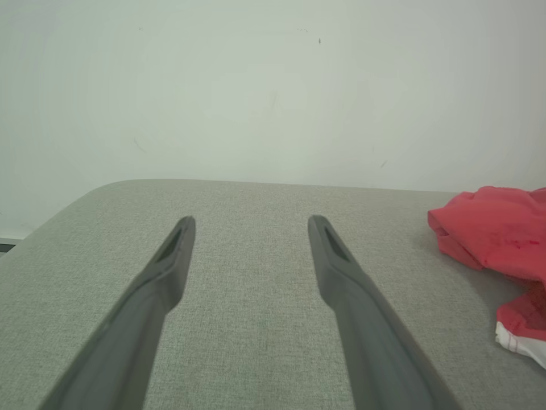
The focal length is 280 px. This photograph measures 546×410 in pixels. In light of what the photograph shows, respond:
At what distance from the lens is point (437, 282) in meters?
0.29

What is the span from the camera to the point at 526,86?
0.62m

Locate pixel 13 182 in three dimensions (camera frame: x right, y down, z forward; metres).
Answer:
(-0.697, -0.063, 0.668)

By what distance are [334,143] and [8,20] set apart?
2.504 feet

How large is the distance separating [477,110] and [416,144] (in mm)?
139

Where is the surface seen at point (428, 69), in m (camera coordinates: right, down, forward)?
(0.320, -0.279, 0.600)

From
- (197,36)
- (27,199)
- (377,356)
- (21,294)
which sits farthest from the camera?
(27,199)

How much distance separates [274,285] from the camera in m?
0.27

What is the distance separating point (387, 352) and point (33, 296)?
32.2 centimetres

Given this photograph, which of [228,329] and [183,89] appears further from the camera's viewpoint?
[183,89]

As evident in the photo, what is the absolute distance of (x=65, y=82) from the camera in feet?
1.92

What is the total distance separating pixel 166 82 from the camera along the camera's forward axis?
0.59m

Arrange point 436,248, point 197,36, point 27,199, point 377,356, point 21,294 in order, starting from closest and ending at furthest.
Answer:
point 377,356, point 21,294, point 436,248, point 197,36, point 27,199

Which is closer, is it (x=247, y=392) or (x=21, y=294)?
(x=247, y=392)

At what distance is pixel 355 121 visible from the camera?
63.7 centimetres

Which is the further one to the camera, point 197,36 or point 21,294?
point 197,36

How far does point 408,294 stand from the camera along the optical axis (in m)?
0.27

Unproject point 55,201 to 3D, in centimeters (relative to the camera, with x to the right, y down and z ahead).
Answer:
(-59.1, -1.0, 69.3)

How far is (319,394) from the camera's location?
7.50 inches

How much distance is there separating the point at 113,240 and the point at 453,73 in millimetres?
710

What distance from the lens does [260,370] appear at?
201mm

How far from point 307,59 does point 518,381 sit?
0.59 metres

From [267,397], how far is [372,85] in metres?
0.61
